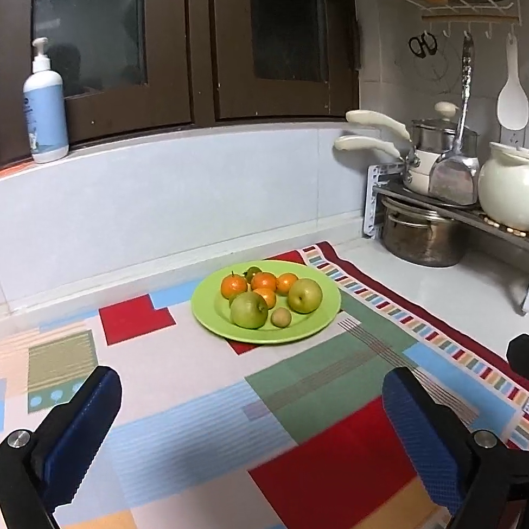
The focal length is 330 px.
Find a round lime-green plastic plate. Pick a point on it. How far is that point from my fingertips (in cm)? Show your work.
Where the fingertips would meet: at (251, 362), depth: about 13.1 cm
Round lime-green plastic plate: at (211, 310), depth: about 47.9 cm
Forward = object depth - fingertip depth = 47.9 - 13.1 = 34.8 cm
Right of the fingertips: about -5.8 cm
Down from the fingertips: about 1.5 cm
Total distance = sqrt(forward^2 + right^2 + down^2) = sqrt(34.8^2 + (-5.8)^2 + 1.5^2) = 35.3 cm
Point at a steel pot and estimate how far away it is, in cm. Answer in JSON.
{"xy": [422, 237], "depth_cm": 57.5}
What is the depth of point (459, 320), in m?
0.442
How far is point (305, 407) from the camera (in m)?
0.333
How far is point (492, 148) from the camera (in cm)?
42.1
